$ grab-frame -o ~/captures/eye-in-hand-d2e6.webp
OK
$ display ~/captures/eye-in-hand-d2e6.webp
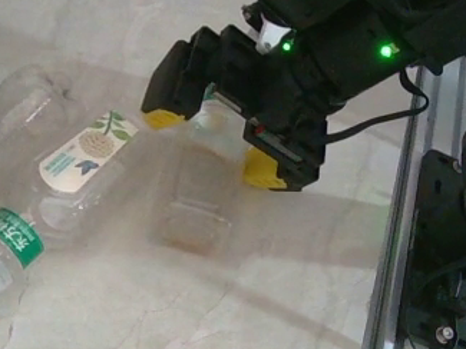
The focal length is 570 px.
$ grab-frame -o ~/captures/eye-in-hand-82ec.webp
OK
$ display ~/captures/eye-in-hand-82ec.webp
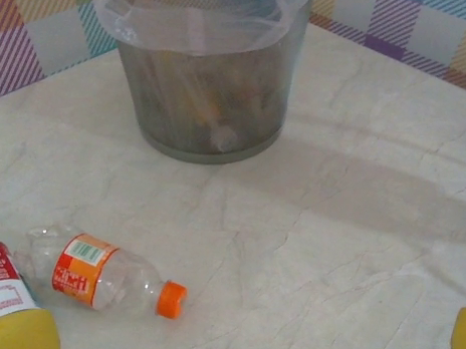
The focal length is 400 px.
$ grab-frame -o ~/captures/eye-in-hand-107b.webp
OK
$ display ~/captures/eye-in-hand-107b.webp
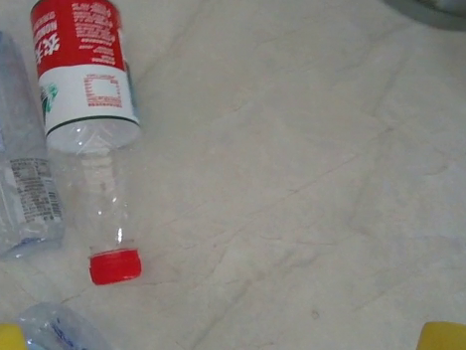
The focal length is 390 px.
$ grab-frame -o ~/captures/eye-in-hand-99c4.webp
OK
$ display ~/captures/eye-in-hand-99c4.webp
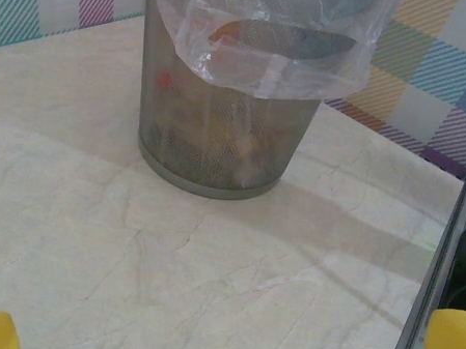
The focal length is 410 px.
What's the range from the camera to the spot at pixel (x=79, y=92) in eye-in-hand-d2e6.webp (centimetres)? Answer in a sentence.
It's roughly 48.4 cm from the lens.
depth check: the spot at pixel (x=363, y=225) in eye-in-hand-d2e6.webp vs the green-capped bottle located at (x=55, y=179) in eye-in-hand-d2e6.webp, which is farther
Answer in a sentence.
That would be the spot at pixel (x=363, y=225) in eye-in-hand-d2e6.webp.
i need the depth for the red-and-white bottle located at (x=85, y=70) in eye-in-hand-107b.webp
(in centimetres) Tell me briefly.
Roughly 24.5 cm.
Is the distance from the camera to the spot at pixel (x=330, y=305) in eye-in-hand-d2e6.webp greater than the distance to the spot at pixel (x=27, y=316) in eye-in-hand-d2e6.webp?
yes
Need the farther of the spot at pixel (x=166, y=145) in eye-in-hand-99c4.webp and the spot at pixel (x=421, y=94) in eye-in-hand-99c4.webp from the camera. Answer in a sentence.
The spot at pixel (x=421, y=94) in eye-in-hand-99c4.webp is more distant.
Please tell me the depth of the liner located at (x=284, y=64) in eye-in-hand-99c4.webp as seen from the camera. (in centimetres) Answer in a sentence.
The depth is 36.9 cm.
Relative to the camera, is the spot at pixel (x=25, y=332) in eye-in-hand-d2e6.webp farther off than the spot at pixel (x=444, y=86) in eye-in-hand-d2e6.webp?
no
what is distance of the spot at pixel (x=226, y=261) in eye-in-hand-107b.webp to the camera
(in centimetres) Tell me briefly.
Maybe 28.8 cm.
